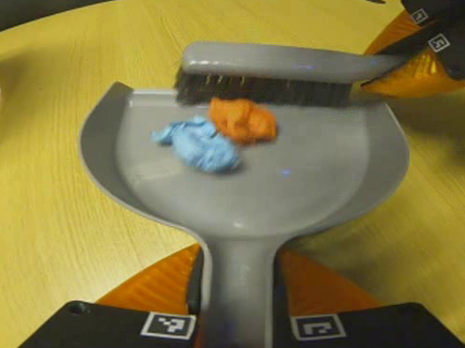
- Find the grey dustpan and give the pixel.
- 246,167
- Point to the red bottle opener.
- Not in view
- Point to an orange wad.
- 242,120
